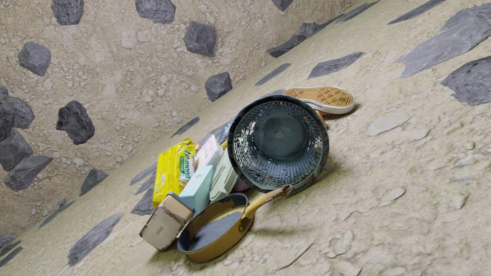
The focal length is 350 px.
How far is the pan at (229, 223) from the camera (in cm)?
77.4
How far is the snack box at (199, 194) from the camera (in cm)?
105.5
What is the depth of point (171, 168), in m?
1.147
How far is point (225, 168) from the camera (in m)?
0.989
